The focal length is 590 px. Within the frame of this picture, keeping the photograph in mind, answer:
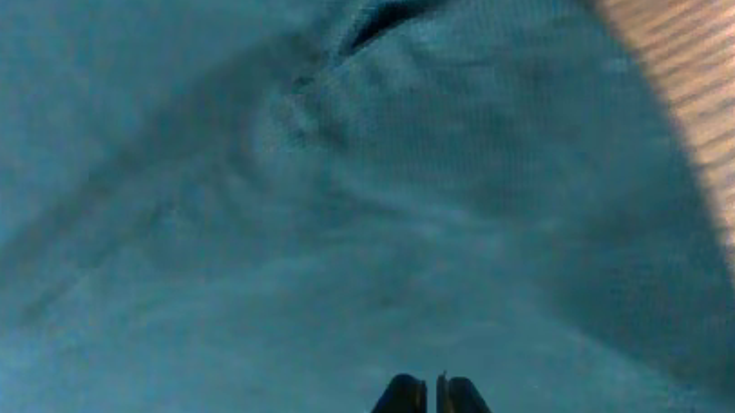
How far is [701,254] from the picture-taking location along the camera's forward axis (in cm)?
10.3

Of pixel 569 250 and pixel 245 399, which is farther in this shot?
pixel 245 399

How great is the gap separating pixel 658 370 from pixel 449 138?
0.207ft

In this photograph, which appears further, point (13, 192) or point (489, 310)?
point (13, 192)

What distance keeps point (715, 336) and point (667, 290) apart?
13 mm

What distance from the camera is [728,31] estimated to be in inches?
3.50

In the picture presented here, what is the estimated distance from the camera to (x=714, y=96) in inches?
3.66

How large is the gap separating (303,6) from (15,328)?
6.01 inches

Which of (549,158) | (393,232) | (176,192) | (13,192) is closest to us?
(549,158)

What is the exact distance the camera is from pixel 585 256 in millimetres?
113

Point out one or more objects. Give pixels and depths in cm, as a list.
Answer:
- cloth (221, 227): 15.1 cm

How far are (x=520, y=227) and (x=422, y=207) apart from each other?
0.82 inches

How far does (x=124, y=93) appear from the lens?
152 millimetres

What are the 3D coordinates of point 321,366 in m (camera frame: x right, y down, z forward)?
(-0.011, 0.041, 0.153)

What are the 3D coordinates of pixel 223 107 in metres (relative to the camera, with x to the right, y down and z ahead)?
(-0.033, -0.023, 0.139)

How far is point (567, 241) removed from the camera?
0.374 feet

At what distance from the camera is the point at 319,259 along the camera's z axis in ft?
0.463

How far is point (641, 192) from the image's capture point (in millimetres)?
105
